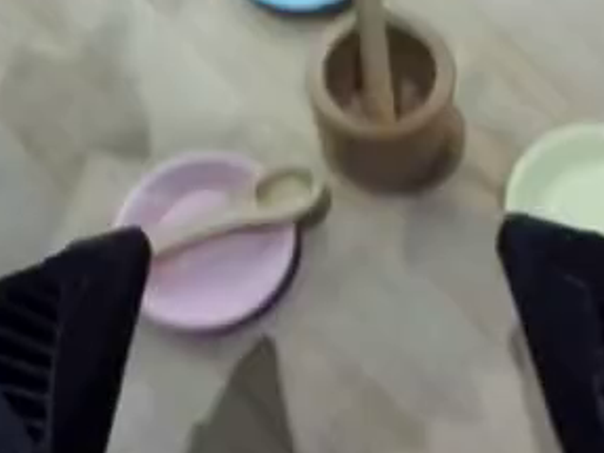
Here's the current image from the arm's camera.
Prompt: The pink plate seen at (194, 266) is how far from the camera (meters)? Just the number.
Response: 0.332

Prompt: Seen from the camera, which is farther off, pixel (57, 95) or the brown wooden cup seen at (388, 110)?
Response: pixel (57, 95)

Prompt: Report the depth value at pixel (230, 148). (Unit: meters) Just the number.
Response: 0.353

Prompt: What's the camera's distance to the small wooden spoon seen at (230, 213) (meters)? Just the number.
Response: 0.327

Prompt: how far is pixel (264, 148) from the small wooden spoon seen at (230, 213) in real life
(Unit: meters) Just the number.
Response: 0.041

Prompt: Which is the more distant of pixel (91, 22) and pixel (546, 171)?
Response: pixel (91, 22)

